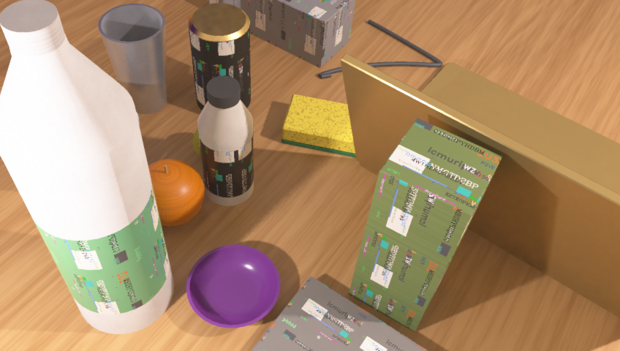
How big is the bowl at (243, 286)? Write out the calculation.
Real span ~ 8.6 cm
Edges: (186, 286), (280, 286)
Span in pixels = 280 - 186 = 94 px
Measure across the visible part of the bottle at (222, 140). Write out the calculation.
Real span ~ 5.0 cm
Edges: (199, 141), (252, 140)
Span in pixels = sqrt((252 - 199)**2 + (141 - 140)**2) = 53 px
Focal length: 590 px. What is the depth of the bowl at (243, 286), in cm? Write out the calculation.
Distance = focal length * real span / span in pixels = 590 * 8.6 / 94 = 54.0 cm
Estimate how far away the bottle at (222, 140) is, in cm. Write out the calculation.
Distance = focal length * real span / span in pixels = 590 * 5.0 / 53 = 55.7 cm
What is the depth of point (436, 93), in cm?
74.9
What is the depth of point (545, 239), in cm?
53.5
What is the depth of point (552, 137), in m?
0.715
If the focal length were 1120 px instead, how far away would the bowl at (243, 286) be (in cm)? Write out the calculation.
Distance = focal length * real span / span in pixels = 1120 * 8.6 / 94 = 102.5 cm
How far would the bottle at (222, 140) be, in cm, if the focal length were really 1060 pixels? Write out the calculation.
Distance = focal length * real span / span in pixels = 1060 * 5.0 / 53 = 100.0 cm
